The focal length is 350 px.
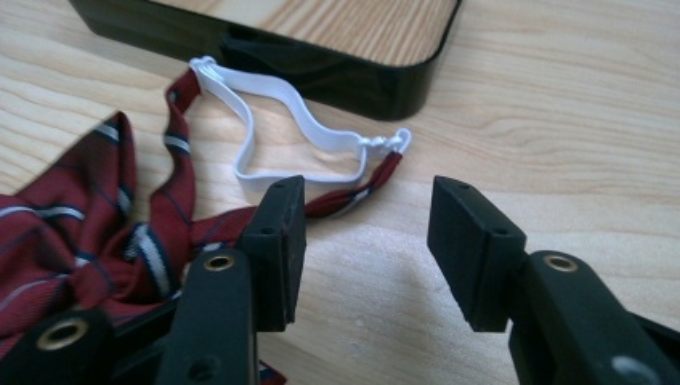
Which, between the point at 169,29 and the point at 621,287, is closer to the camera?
the point at 621,287

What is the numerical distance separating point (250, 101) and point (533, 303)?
141mm

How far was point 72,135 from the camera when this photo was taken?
0.511ft

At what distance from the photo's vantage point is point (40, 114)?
162mm

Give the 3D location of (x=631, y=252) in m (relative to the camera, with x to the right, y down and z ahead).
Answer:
(0.105, 0.022, 0.124)

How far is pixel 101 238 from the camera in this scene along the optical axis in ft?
0.369

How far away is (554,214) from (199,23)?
0.542 feet

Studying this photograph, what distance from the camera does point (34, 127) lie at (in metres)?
0.159

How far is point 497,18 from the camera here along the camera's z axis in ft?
0.628

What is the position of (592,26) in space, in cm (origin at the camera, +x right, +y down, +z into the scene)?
(13.6, -8.9, 18.6)

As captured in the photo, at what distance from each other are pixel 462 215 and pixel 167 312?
6.6 centimetres

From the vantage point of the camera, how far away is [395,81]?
0.133 meters

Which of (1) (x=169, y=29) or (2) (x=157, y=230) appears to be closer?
(2) (x=157, y=230)

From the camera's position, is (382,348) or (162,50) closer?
(382,348)

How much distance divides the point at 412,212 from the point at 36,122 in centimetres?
17.5

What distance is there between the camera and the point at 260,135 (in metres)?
0.153

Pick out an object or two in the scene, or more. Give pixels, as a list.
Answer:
- tie (345, 198)

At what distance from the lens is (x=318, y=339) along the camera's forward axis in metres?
0.112
